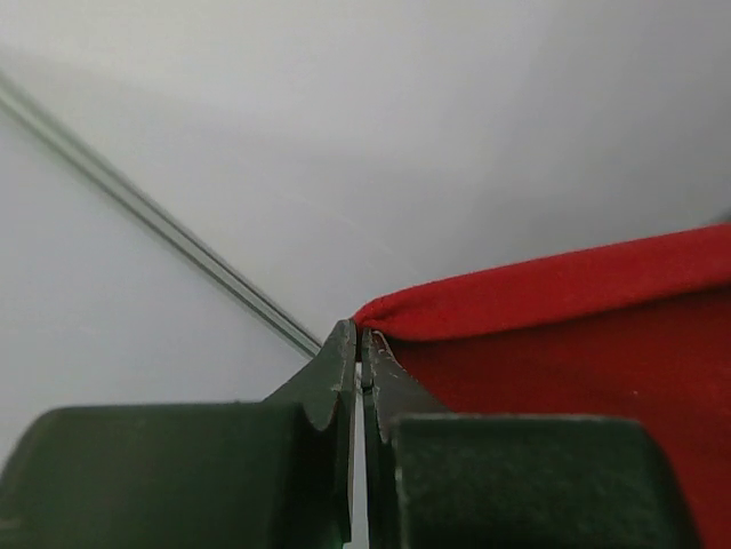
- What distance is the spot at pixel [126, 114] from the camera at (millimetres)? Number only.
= 586
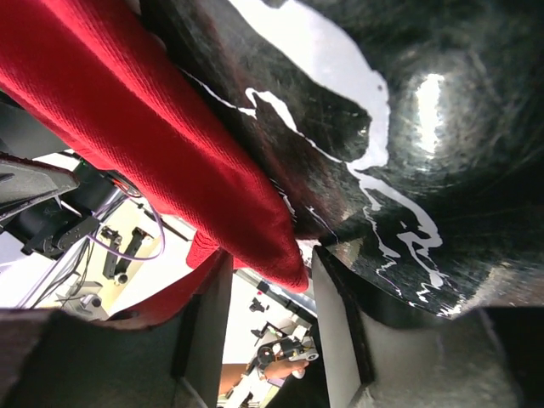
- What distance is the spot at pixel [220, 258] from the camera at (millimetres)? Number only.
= 121
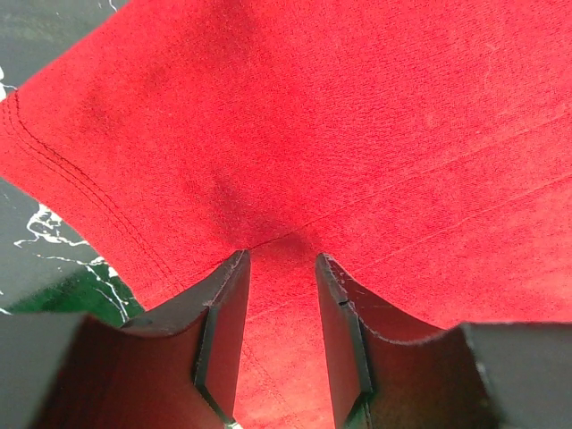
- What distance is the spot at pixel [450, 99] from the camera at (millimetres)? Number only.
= 124
